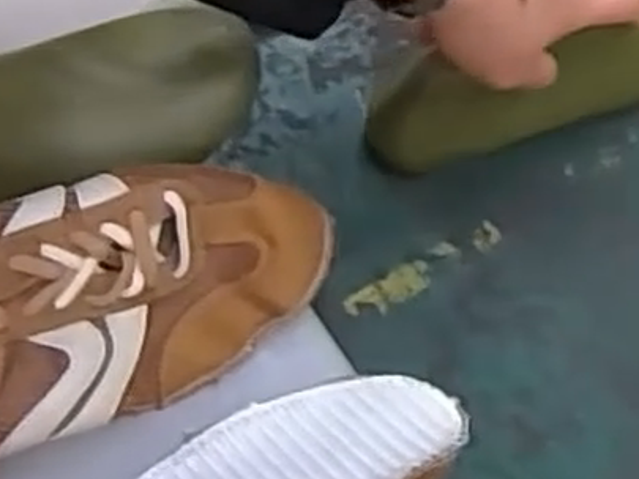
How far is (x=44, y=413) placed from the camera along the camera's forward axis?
1.474 feet

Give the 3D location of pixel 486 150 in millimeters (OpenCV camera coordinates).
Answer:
(82, -44, 564)

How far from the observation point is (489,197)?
574mm

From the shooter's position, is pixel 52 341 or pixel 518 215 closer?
pixel 52 341

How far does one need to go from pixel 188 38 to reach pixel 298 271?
0.11m

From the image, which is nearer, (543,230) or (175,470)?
(175,470)

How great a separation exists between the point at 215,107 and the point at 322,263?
84 millimetres

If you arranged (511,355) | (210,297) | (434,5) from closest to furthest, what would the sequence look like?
(434,5) < (210,297) < (511,355)

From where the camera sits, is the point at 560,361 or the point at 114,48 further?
the point at 560,361

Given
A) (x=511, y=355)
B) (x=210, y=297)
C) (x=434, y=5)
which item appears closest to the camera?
(x=434, y=5)

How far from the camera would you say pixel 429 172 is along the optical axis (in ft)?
1.88

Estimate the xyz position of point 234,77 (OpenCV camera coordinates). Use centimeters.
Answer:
(-3.8, -7.1, 49.9)

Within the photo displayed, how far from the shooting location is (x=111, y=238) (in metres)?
0.45

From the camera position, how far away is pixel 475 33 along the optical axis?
447 mm

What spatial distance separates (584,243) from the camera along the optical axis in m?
0.57

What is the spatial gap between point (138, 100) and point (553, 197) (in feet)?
0.72

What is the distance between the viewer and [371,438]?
0.45 metres

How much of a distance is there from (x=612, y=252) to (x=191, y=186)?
0.764ft

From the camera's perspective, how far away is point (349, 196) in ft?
1.87

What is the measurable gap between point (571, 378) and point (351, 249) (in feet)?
0.41

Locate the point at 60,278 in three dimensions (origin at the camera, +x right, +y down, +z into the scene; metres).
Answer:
(-0.102, 0.015, 0.438)

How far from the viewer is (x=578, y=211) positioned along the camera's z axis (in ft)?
1.90

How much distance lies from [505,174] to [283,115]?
0.383 ft
